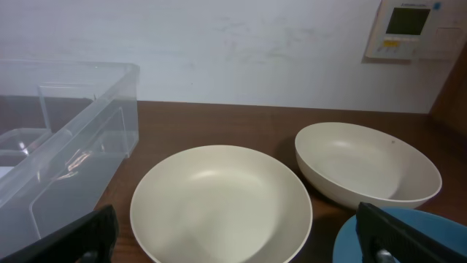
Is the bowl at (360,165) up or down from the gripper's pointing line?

down

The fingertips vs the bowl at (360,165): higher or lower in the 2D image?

lower

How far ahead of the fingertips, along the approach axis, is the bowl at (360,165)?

28.3 cm

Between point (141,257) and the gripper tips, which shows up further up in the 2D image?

the gripper tips

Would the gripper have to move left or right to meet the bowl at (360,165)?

right

